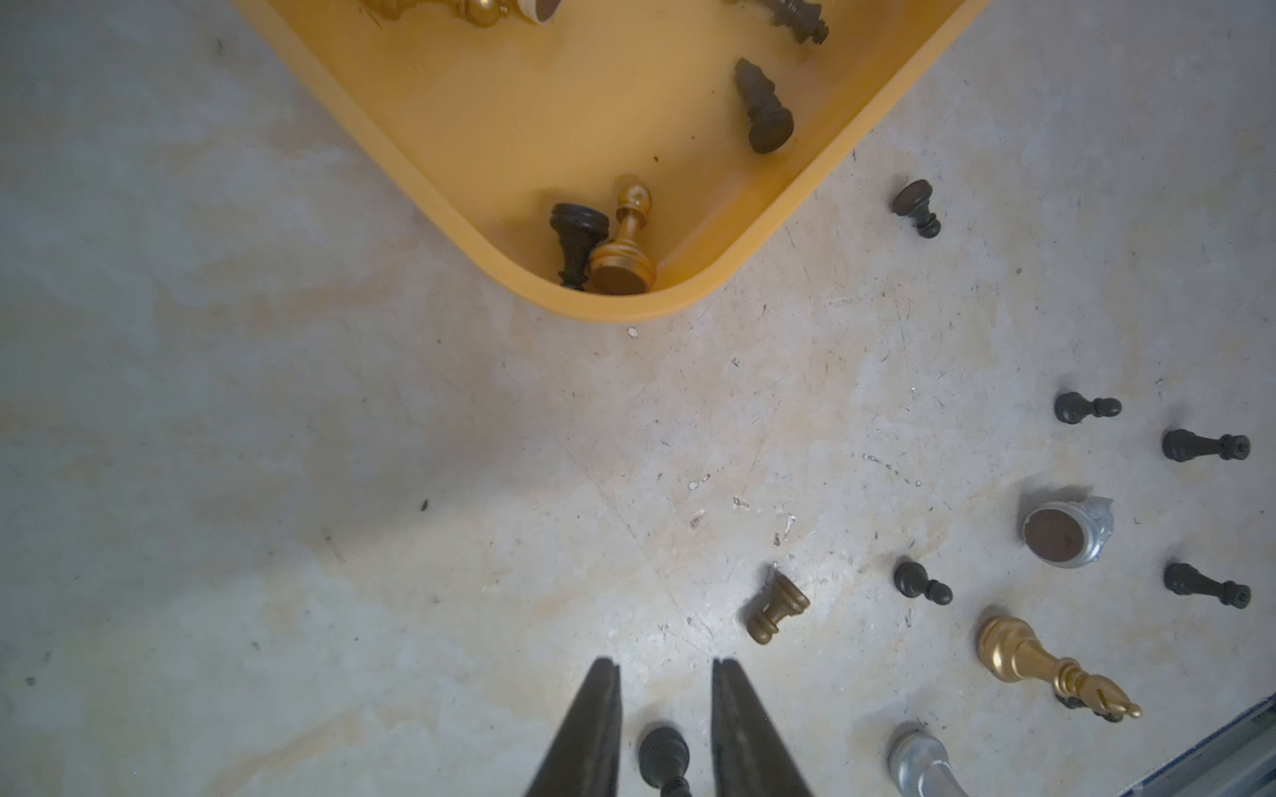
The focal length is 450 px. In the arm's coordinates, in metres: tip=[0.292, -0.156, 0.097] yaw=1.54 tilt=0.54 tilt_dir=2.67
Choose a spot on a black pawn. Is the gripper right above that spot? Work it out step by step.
Black pawn: pixel (664, 754)
Going straight down, the gripper lands at: (595, 554)
Offset right in the image ≈ 0.027 m
Offset up in the image ≈ -0.075 m
Image right, in the arm's axes = (cos(yaw), sin(yaw)) = (cos(1.54), sin(1.54)) = (0.031, 1.000)
Image up, in the arm's axes = (-sin(yaw), cos(yaw)) = (-1.000, 0.031)
Move = offset right × image right + offset up × image up = 0.027 × (0.031, 1.000) + (-0.075) × (-1.000, 0.031) = (0.076, 0.025) m
Goal = tip + move = (0.292, -0.156) + (0.076, 0.025) = (0.368, -0.131) m
Distance to move = √(0.076² + 0.025²) = 0.080 m
Lined up (within 0.02 m)? 0.080 ≥ 0.02, so no
